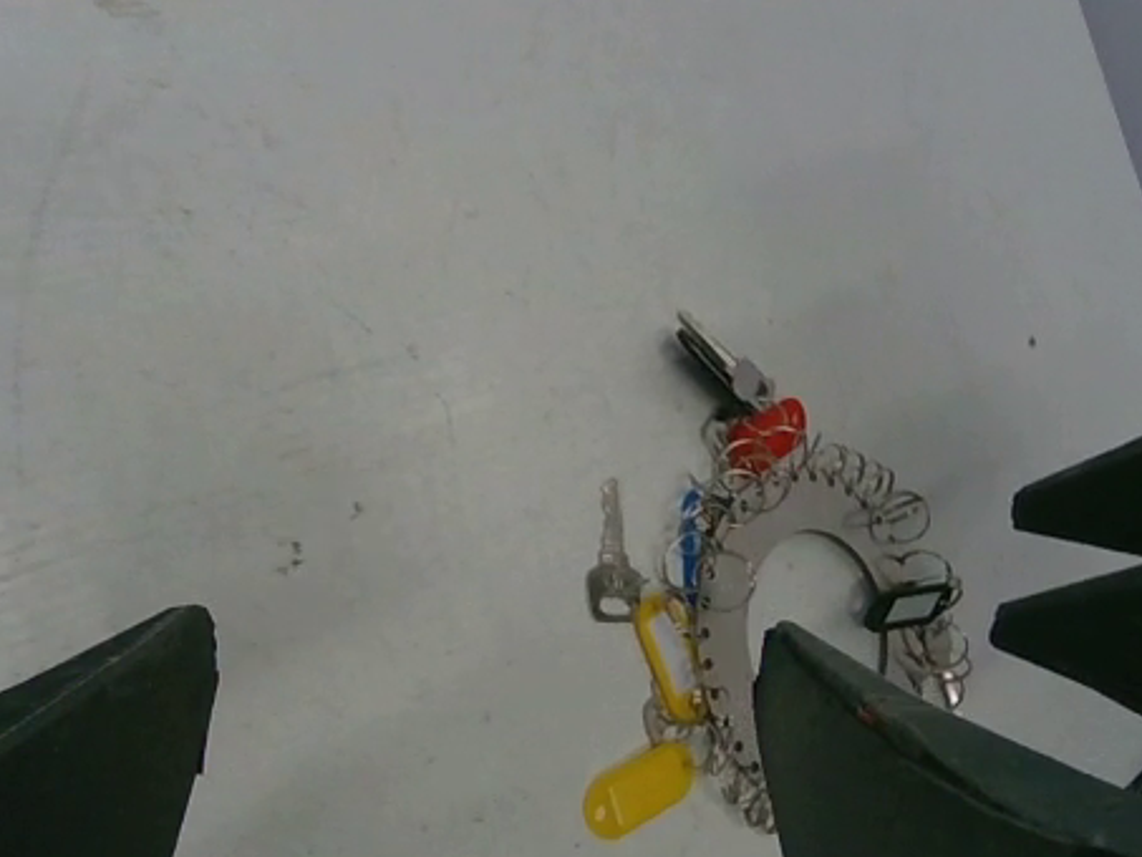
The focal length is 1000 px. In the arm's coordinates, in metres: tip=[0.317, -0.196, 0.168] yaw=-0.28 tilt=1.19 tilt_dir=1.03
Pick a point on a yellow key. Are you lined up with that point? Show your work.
Yellow key: at (628, 795)
Spot straight below the gripper: (206, 688)
Offset right in the image ≈ 0.148 m
Offset up in the image ≈ -0.031 m
Image right, in the arm's axes = (cos(yaw), sin(yaw)) = (cos(-0.28), sin(-0.28)) = (0.961, -0.276)
Image up, in the arm's axes = (-sin(yaw), cos(yaw)) = (0.276, 0.961)
Move = offset right × image right + offset up × image up = 0.148 × (0.961, -0.276) + (-0.031) × (0.276, 0.961) = (0.134, -0.071) m
Target = tip + move = (0.317, -0.196) + (0.134, -0.071) = (0.451, -0.267) m
Length of the move = √(0.134² + (-0.071)²) = 0.152 m
Lined up (within 0.02 m)? 0.152 ≥ 0.02, so no
